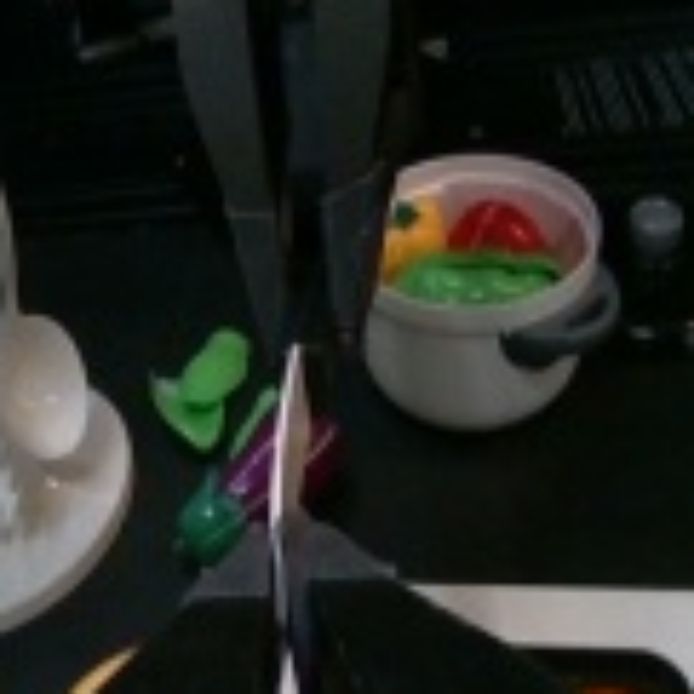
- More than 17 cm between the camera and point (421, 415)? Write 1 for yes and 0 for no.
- 1
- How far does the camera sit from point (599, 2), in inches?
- I'd estimate 24.9 in.
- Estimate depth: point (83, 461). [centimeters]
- Somewhere near 37.9 cm.
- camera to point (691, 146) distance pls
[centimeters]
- Depth: 51.1 cm.
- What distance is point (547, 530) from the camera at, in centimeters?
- Somewhere near 34.9 cm.
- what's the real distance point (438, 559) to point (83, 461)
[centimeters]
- That's roughly 15.4 cm.
